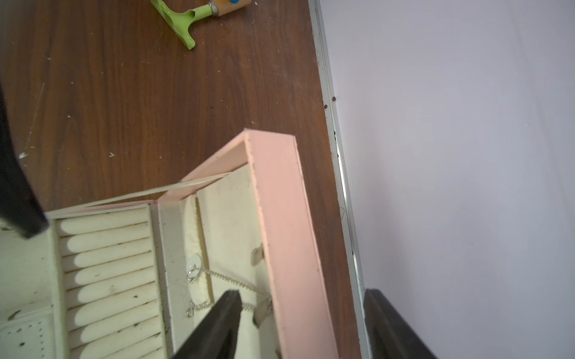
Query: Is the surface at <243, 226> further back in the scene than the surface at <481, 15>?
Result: no
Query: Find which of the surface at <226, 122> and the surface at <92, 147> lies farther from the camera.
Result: surface at <226, 122>
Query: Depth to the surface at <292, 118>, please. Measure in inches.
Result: 16.6
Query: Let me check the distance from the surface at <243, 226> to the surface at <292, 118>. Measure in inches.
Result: 12.9
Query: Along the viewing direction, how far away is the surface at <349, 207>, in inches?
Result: 16.9
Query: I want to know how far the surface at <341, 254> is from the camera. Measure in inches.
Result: 16.9
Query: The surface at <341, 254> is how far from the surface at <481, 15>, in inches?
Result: 16.0
